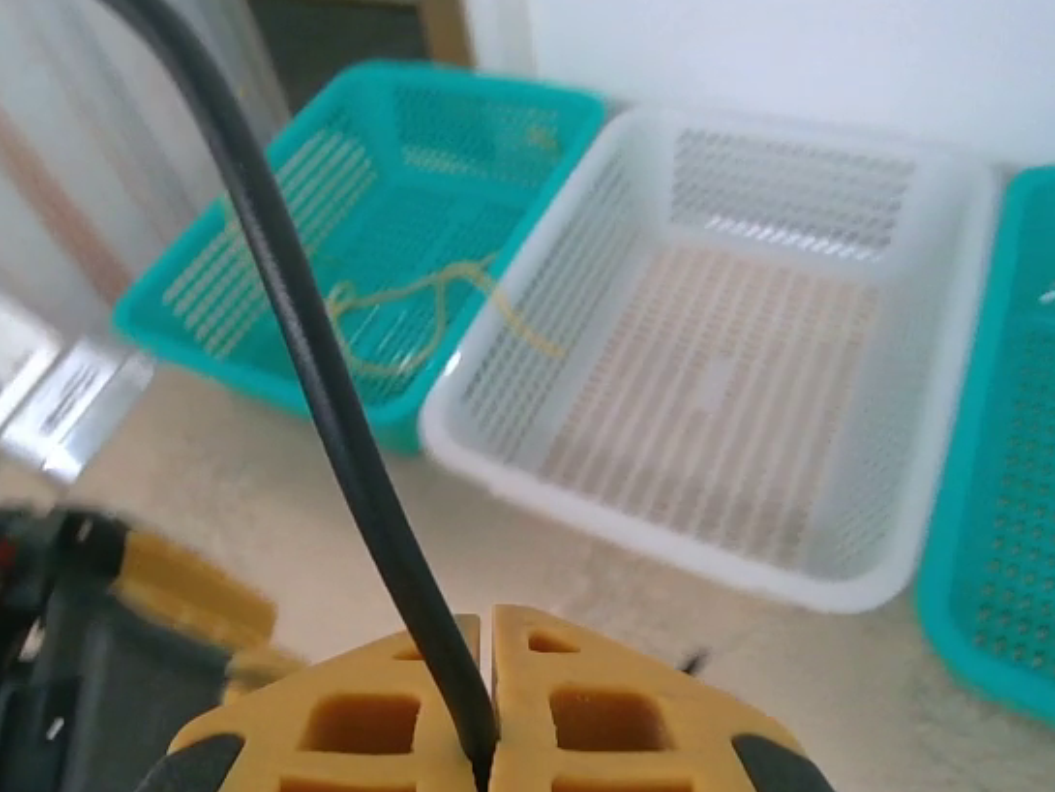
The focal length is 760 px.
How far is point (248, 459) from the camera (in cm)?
58.0
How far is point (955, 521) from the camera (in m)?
0.35
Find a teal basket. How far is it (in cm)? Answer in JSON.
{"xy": [1015, 568], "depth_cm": 43.1}
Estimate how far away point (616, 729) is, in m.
0.07
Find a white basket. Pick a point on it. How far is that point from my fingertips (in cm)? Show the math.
Where the fingertips would meet: pixel (488, 646), depth ≈ 9.4 cm
White basket: pixel (755, 287), depth ≈ 58.8 cm
Ahead = object depth − fingertip depth = 58.8 − 9.4 = 49.4 cm
Right of the fingertips ≈ 21.0 cm
Down from the fingertips ≈ -9.8 cm
Total distance = √(ahead² + right² + down²) = √(49.4² + 21.0² + (-9.8)²) = 54.6 cm
